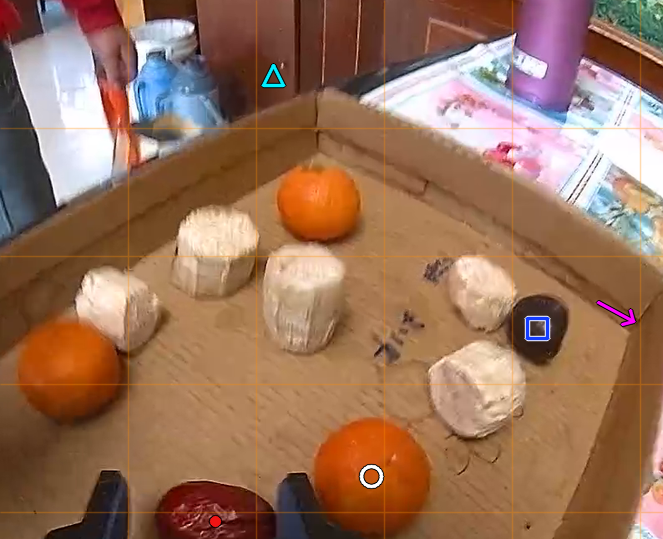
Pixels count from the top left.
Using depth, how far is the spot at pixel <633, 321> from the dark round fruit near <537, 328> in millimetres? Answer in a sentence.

distance from the spot at pixel <633, 321> to the dark round fruit near <537, 328> is roughly 72 millimeters

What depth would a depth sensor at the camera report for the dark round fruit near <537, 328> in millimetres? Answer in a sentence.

From the viewpoint of this photo, the dark round fruit near <537, 328> is 186 millimeters away.

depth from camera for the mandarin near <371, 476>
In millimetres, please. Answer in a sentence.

The camera sees the mandarin near <371, 476> at a depth of 122 millimeters.

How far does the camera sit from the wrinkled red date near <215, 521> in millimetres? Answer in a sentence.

The distance between the lens and the wrinkled red date near <215, 521> is 114 millimeters.

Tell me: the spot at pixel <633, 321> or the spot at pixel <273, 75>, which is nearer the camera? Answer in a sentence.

Comparing the spot at pixel <633, 321> with the spot at pixel <273, 75>, the nearer to the camera is the spot at pixel <633, 321>.

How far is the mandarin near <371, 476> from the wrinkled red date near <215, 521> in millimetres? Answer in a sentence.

The mandarin near <371, 476> and the wrinkled red date near <215, 521> are 41 millimeters apart.

